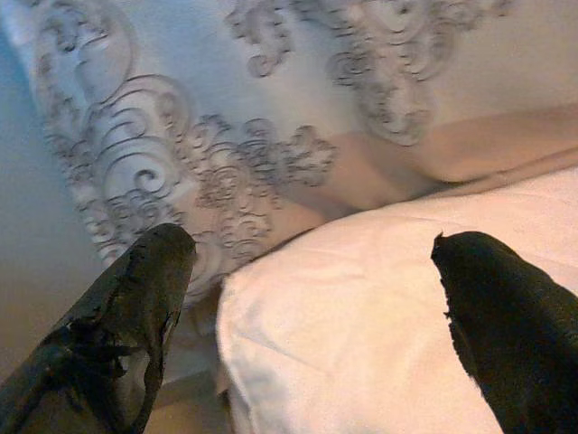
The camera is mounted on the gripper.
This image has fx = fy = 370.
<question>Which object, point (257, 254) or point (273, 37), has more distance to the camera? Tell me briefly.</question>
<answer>Point (257, 254).</answer>
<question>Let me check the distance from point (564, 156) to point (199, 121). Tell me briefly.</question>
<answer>Estimated: 17.4 inches.</answer>
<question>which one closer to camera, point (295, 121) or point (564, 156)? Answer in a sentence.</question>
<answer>Pretty sure it's point (295, 121).</answer>
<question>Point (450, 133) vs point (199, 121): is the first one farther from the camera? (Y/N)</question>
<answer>Y</answer>
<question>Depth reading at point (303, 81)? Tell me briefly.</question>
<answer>12.7 inches, roughly.</answer>
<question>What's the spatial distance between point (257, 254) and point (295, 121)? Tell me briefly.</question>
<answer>Around 5.3 inches.</answer>
